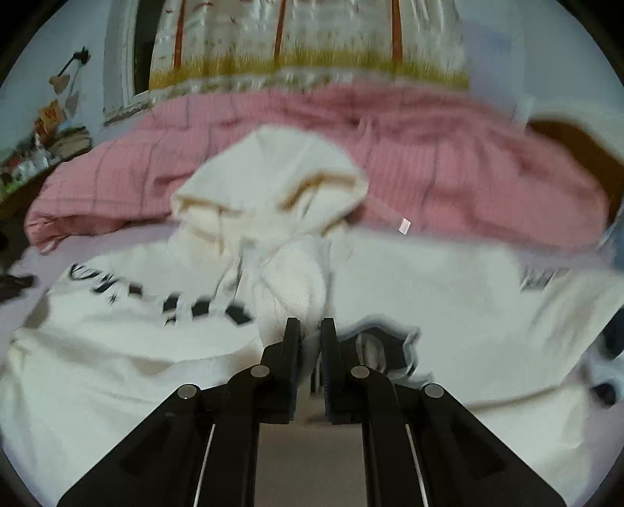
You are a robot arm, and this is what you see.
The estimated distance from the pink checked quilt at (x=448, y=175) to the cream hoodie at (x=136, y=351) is 18.0 inches.
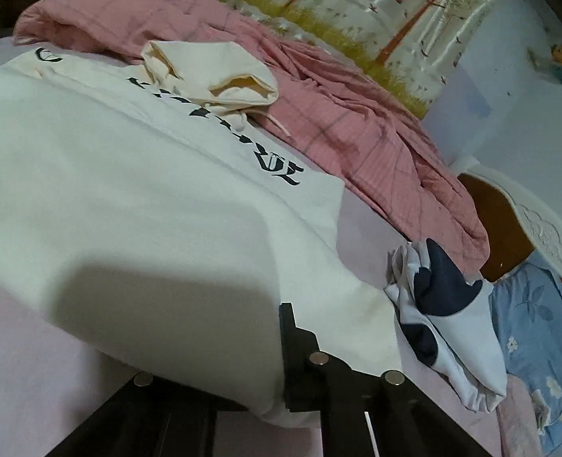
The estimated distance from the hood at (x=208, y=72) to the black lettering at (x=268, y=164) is 10.2 inches.
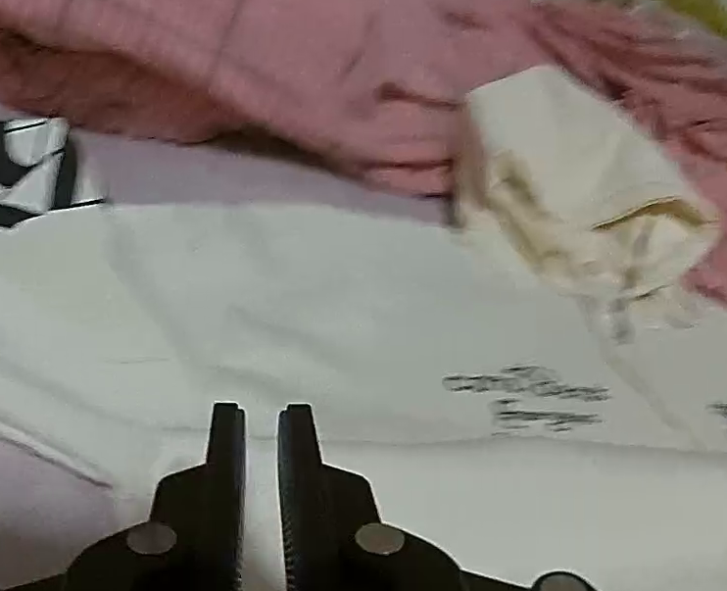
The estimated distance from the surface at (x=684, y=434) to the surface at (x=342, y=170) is 13.5 inches.
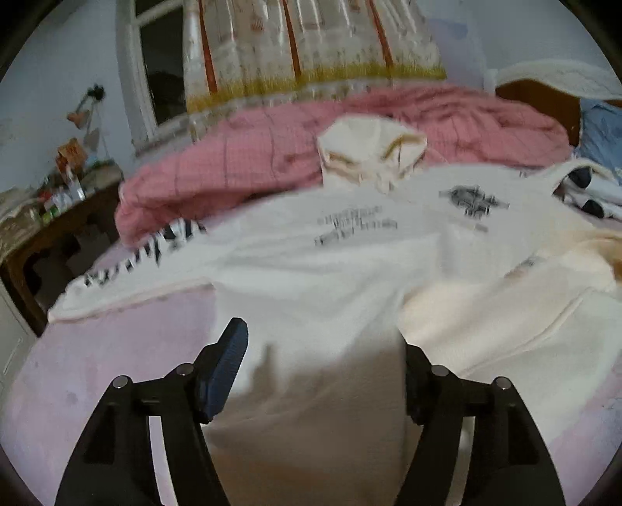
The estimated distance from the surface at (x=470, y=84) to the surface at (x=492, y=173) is 46.9 inches.
